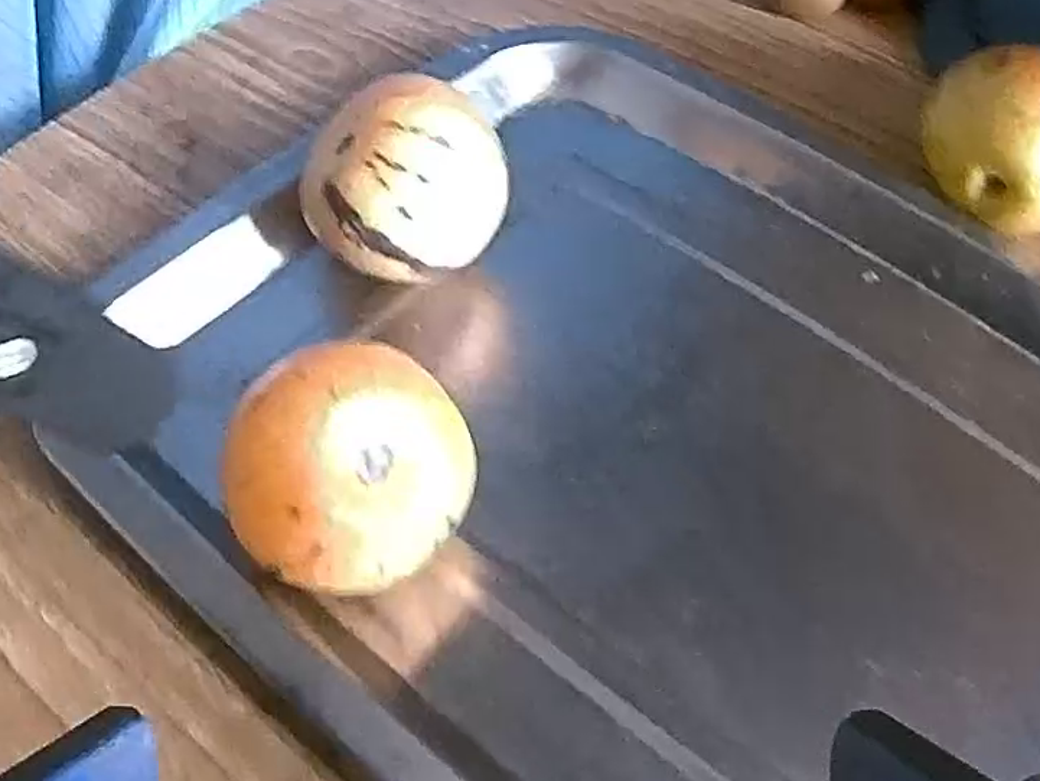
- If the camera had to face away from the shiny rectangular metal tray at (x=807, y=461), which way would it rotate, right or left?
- Left
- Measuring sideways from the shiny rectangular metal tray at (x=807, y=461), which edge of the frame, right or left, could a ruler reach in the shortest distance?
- Right
